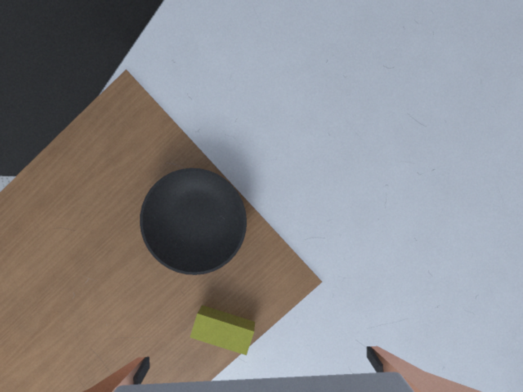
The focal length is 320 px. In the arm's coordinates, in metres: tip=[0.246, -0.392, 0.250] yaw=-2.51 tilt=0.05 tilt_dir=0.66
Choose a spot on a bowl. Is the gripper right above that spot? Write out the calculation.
Bowl: at (193, 221)
Going straight down, the gripper lands at: (265, 245)
Error right in the picture ~ -0.078 m
Error up in the picture ~ 0.029 m
Picture right, in the arm's axes = (cos(yaw), sin(yaw)) = (cos(-2.51), sin(-2.51)) = (-0.807, -0.590)
Picture up, in the arm's axes = (-sin(yaw), cos(yaw)) = (0.590, -0.807)
Move = error right * picture right + error up * picture up = -0.078 * (-0.807, -0.590) + 0.029 * (0.590, -0.807) = (0.080, 0.023) m
New position = tip + move = (0.246, -0.392) + (0.080, 0.023) = (0.326, -0.369) m
Length of the move = sqrt(0.080**2 + 0.023**2) = 0.083 m
Lined up (within 0.02 m)? 0.083 >= 0.02, so no
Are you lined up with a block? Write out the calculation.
Block: at (223, 330)
Going straight down, the gripper lands at: (265, 245)
Error right in the picture ~ -0.046 m
Error up in the picture ~ -0.084 m
Picture right, in the arm's axes = (cos(yaw), sin(yaw)) = (cos(-2.51), sin(-2.51)) = (-0.807, -0.590)
Picture up, in the arm's axes = (-sin(yaw), cos(yaw)) = (0.590, -0.807)
Move = error right * picture right + error up * picture up = -0.046 * (-0.807, -0.590) + (-0.084) * (0.590, -0.807) = (-0.012, 0.095) m
New position = tip + move = (0.246, -0.392) + (-0.012, 0.095) = (0.234, -0.297) m
Length of the move = sqrt((-0.012)**2 + 0.095**2) = 0.096 m
Lined up (within 0.02 m)? 0.096 >= 0.02, so no
